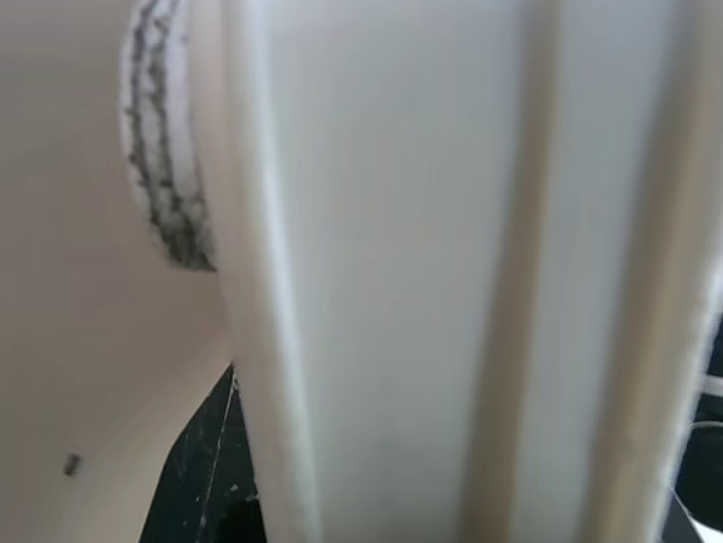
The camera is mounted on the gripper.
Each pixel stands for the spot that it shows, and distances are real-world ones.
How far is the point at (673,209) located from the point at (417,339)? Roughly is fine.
1 in
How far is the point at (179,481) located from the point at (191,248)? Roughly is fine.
1 in
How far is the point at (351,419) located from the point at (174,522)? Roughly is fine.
1 in
